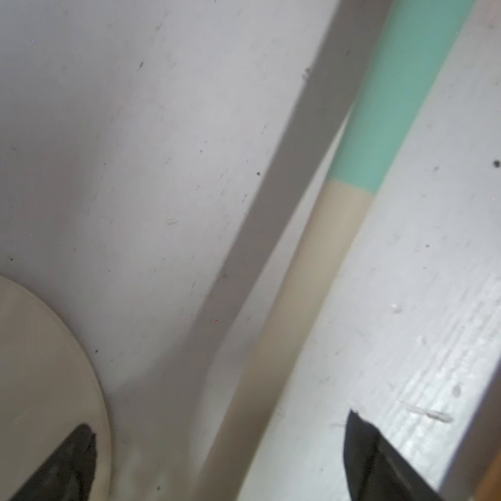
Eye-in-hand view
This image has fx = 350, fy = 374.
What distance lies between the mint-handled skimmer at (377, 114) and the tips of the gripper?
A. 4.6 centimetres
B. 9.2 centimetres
B
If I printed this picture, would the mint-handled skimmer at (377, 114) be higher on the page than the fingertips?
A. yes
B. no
A
